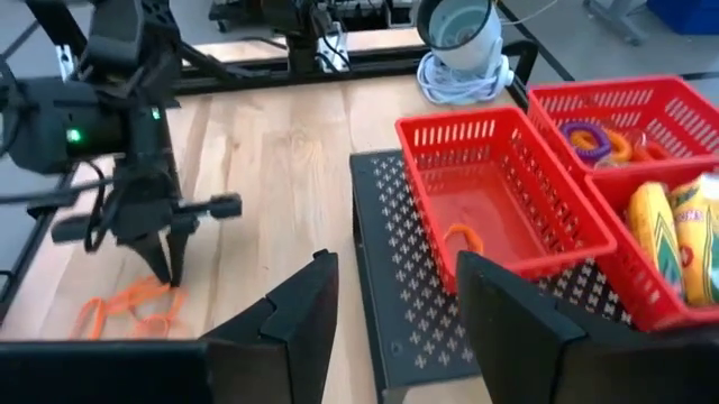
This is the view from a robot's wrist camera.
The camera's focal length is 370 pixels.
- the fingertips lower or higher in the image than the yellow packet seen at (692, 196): Lower.
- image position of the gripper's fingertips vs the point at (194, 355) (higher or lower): Higher.
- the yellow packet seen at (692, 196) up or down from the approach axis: Down.
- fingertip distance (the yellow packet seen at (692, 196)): 27.1cm.
